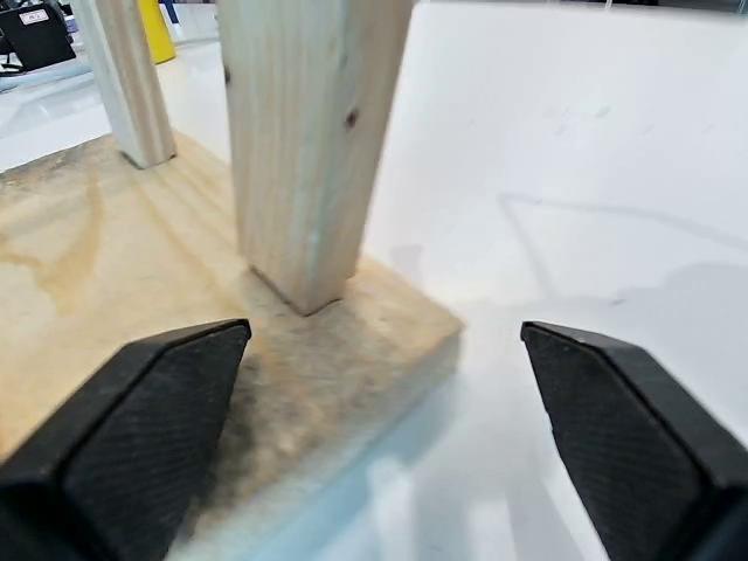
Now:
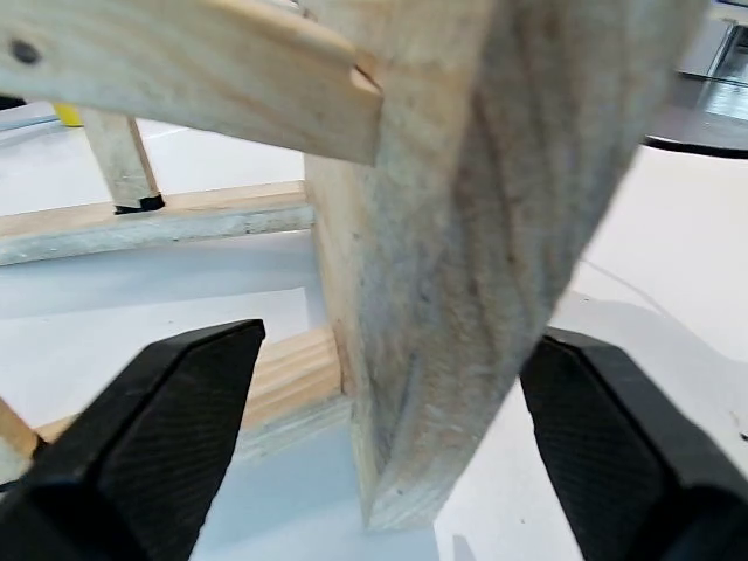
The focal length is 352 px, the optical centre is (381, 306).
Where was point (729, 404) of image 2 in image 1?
out of view
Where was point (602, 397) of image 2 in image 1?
on the gripper
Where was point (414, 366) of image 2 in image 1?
moved
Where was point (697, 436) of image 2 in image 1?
on the gripper
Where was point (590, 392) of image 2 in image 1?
on the gripper
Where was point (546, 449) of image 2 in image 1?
on the gripper
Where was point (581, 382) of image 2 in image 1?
on the gripper
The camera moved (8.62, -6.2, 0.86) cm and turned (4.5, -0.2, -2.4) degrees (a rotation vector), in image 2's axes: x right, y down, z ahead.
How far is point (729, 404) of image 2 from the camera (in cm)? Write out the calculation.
Same point in image 1: out of view, so can't triangulate
Depth by eye: about 15.5 cm
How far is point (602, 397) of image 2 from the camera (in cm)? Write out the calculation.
Same point in image 1: it moves with the camera, so can't triangulate
Depth by eye: about 6.0 cm
